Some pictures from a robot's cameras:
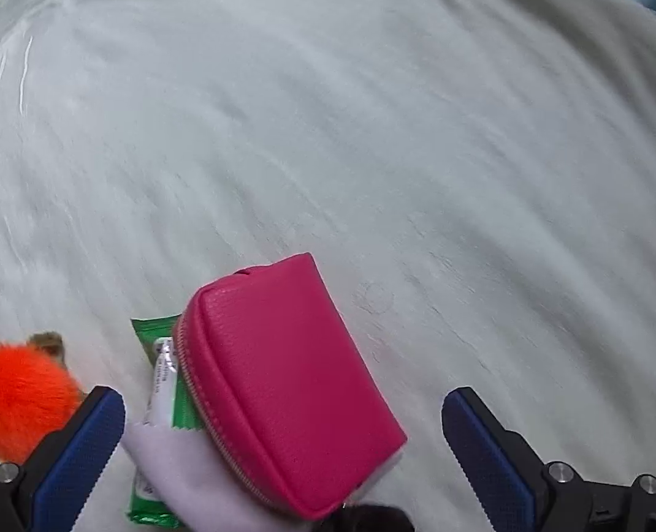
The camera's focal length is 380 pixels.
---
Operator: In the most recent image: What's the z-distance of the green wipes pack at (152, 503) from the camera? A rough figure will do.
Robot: Approximately 13 cm
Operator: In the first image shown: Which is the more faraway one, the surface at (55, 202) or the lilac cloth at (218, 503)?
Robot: The surface at (55, 202)
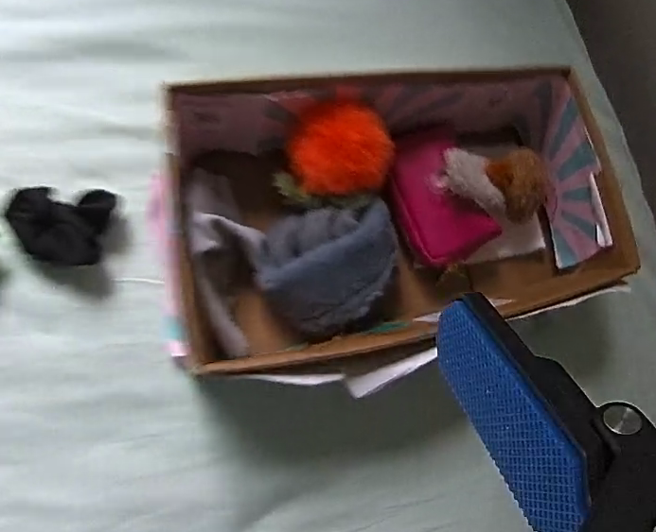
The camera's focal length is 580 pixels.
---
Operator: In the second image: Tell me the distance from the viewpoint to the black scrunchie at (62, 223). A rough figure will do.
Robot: Approximately 36 cm
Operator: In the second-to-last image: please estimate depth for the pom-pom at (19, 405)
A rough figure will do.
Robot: Approximately 13 cm
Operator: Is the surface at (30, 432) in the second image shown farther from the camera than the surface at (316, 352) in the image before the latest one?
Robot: Yep
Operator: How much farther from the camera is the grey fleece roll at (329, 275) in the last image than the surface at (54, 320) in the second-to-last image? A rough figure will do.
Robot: 17 cm
